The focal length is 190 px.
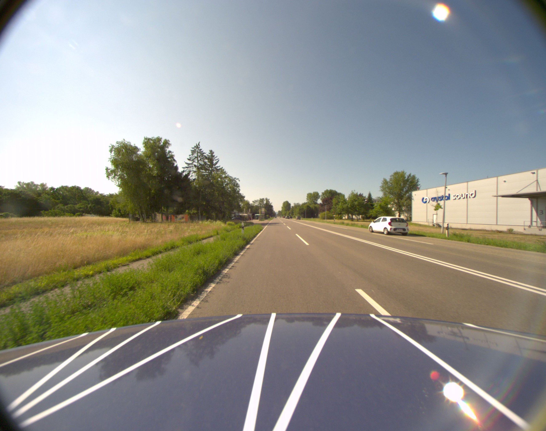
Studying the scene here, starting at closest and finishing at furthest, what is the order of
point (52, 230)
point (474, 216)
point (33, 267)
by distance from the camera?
1. point (33, 267)
2. point (52, 230)
3. point (474, 216)

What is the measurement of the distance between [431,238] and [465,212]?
3641 centimetres

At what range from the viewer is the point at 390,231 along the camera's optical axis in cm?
1461

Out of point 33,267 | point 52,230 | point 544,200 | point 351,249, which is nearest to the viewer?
point 33,267

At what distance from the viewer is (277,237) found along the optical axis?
14368 mm

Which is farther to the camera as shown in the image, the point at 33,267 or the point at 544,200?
the point at 544,200

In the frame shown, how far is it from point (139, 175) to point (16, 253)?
3621cm

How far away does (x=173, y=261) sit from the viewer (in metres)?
5.25

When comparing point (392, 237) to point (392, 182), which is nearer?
point (392, 237)

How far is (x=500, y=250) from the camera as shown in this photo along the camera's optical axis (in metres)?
9.55

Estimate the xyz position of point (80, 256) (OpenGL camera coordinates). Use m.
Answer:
(-6.48, -1.29, -6.42)

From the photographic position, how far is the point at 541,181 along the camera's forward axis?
27.4 metres

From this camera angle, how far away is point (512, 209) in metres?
30.8

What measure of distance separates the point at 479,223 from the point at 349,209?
2361cm

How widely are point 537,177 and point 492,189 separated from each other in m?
5.98

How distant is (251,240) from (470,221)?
1851 inches

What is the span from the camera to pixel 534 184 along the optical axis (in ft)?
92.6

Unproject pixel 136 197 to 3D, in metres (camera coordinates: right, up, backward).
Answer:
(-25.36, 3.74, -35.34)

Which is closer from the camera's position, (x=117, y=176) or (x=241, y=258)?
(x=241, y=258)

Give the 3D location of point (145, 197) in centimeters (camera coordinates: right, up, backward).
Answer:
(-2459, 383, -3662)

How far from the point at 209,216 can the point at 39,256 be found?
3399 centimetres

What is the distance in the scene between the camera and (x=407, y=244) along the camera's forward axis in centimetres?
1061

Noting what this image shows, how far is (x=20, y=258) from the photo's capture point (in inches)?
220
